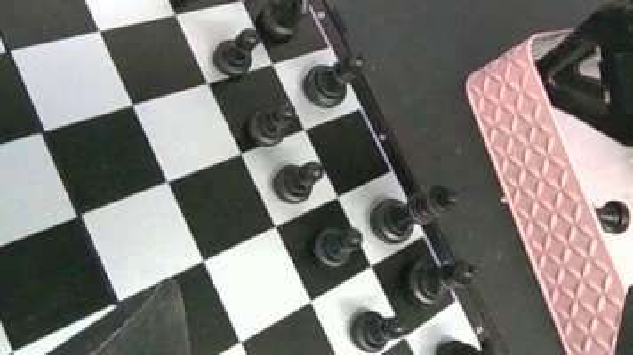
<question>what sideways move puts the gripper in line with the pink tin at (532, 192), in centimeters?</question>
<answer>right by 6.2 cm</answer>
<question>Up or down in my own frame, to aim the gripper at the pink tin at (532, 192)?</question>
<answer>down</answer>
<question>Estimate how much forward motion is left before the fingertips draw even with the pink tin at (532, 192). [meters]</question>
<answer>approx. 0.222 m</answer>
